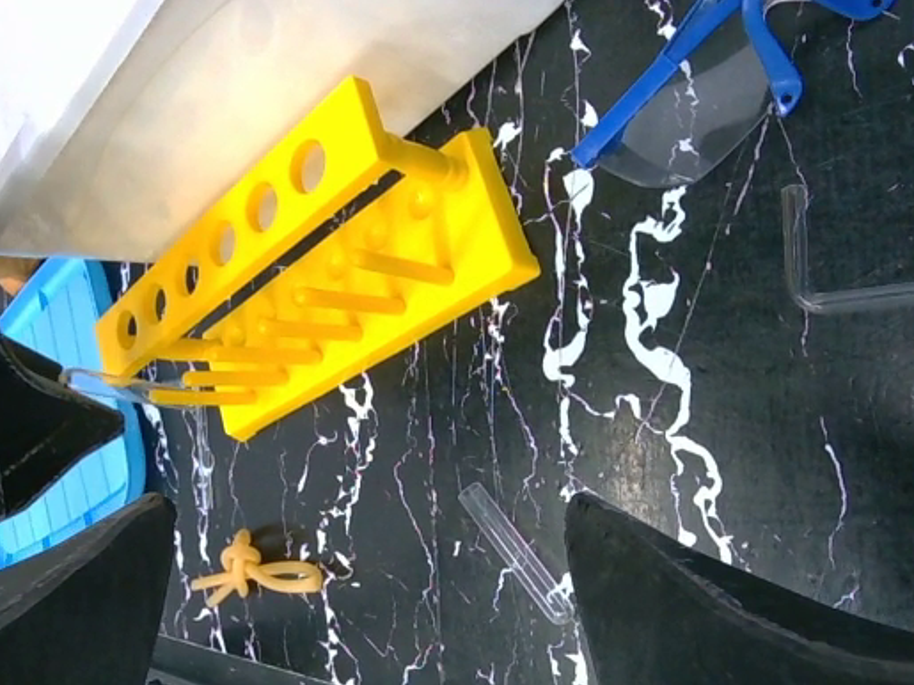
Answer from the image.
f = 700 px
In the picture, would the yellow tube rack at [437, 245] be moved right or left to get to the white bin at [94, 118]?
Left

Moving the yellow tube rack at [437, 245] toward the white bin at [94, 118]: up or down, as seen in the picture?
Up

